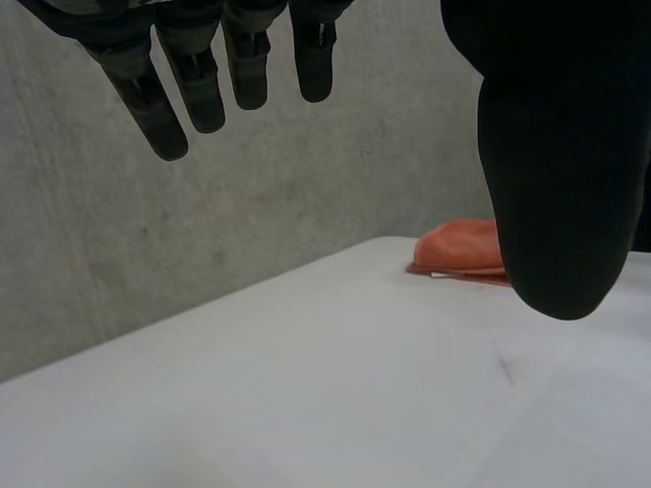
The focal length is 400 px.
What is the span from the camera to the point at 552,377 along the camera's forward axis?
356 millimetres

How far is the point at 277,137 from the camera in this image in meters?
0.785

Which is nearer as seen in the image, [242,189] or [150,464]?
[150,464]

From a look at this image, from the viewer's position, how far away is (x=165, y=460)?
1.084 ft

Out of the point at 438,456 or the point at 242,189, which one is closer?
the point at 438,456

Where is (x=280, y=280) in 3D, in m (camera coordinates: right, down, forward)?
(-0.090, 0.064, 0.783)

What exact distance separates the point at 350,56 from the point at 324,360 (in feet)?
2.358

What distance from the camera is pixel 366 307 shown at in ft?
1.873

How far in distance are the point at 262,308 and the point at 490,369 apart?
0.364 metres

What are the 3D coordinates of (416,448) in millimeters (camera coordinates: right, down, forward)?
(68, 153, 301)

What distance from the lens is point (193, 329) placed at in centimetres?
59.8

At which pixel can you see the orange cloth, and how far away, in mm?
(464, 247), 612 mm

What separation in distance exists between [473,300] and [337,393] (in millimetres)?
251

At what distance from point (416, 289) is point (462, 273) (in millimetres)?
79

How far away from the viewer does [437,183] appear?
116.7 centimetres

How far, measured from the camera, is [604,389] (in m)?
0.330

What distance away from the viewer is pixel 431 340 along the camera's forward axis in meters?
0.452

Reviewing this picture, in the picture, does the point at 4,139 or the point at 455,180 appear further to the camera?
the point at 455,180
